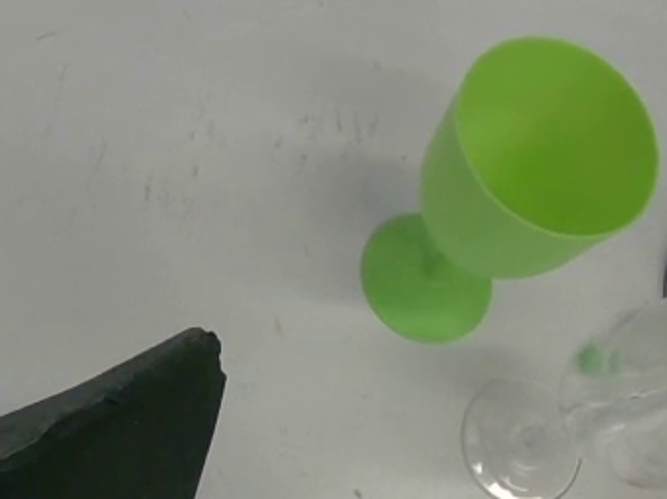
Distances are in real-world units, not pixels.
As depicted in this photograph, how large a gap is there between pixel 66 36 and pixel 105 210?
103mm

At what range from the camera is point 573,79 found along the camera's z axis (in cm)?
30.0

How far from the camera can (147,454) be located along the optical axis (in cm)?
11.9

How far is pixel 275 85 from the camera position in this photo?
1.477ft

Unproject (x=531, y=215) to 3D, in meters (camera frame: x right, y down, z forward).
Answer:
(0.091, -0.015, 0.347)

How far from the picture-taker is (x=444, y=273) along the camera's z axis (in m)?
0.422

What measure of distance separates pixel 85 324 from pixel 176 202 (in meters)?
0.076

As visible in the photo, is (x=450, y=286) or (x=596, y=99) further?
(x=450, y=286)

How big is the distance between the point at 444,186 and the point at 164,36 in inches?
9.08

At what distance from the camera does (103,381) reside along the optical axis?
118 mm

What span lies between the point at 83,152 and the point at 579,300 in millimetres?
281

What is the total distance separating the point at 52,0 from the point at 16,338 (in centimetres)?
18.7

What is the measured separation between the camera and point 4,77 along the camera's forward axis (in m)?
0.420

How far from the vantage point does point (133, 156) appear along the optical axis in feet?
1.371

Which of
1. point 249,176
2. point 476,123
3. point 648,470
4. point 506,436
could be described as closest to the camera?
point 648,470

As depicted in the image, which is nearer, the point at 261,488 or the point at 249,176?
the point at 261,488

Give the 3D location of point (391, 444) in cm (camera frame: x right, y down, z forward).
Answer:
(3.0, 9.8, 38.8)

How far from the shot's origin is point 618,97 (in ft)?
0.962

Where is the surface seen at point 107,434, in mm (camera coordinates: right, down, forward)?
(-29, 24, 107)

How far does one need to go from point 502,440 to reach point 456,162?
19.0cm

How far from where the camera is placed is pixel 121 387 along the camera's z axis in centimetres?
11.5

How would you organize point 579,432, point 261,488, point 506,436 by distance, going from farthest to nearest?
point 506,436 → point 261,488 → point 579,432
